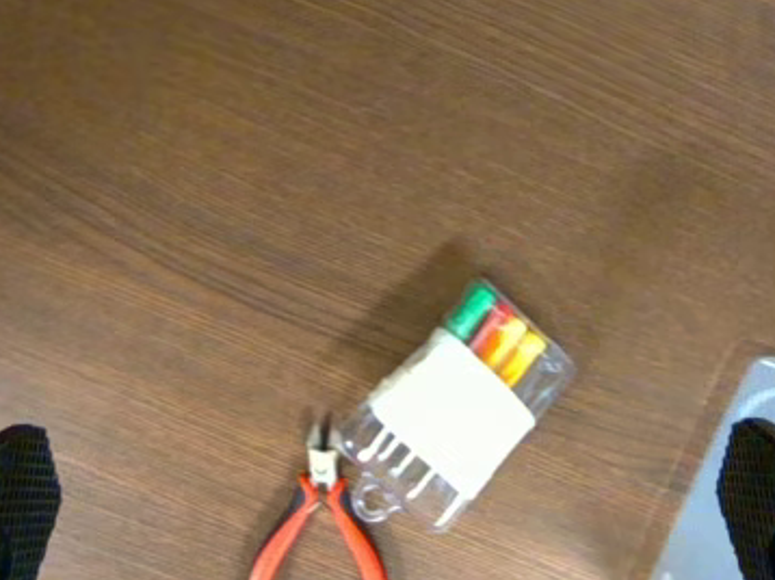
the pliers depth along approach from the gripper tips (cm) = 18.8
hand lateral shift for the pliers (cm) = 3.7 to the left
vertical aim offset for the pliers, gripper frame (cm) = 20.5 down
